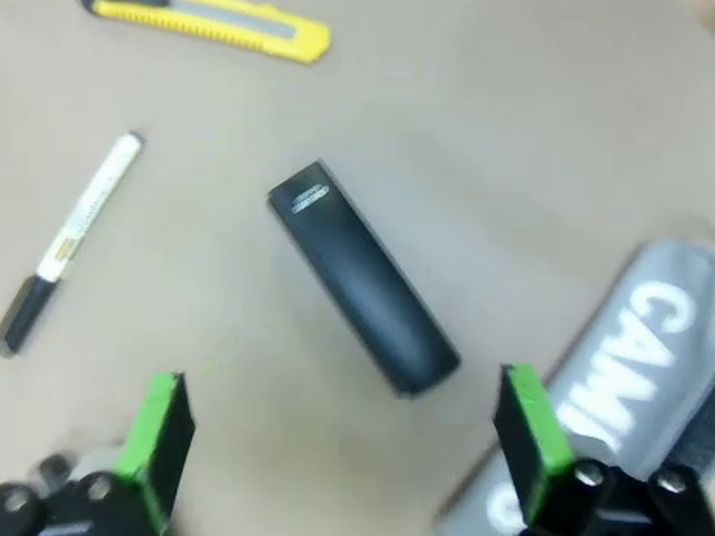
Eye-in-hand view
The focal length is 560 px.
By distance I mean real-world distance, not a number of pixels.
What's the distance between the point at (11,81) and the point at (320,195)? Tell me briefly.
Answer: ~0.194 meters
How far back from the lens is the point at (396,186)? Tell me briefly.
Answer: 0.283 meters, roughly.
How long would a straight line from the point at (214,453) to the point at (324,532) be? Tell me briefly.
Answer: About 0.072 meters.
